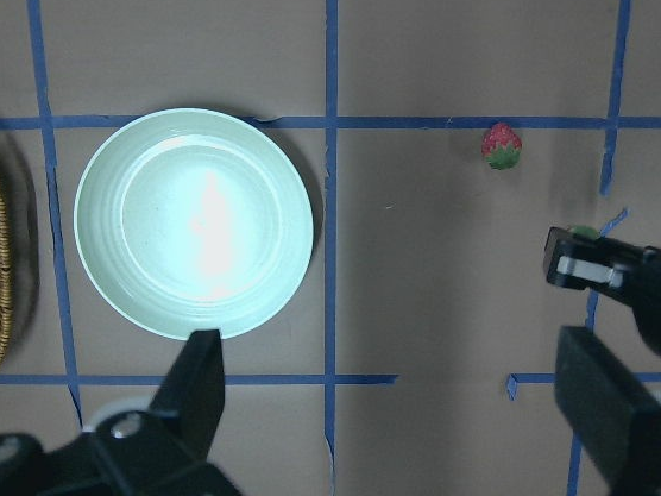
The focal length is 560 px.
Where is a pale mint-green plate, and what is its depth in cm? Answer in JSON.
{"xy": [194, 217], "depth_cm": 47.1}
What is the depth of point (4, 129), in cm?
46.0
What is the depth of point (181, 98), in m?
0.457
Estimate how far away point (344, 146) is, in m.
0.467
